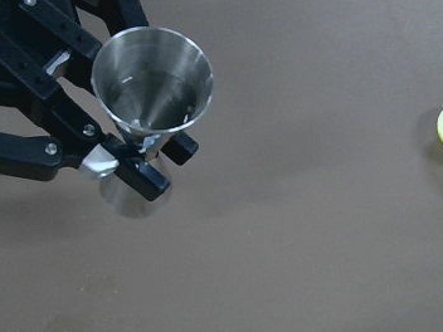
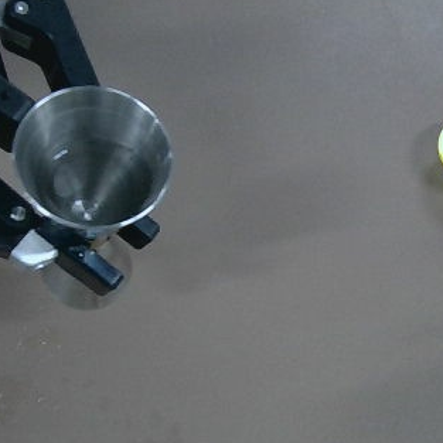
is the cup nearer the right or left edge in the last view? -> left
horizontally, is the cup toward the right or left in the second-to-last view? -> left
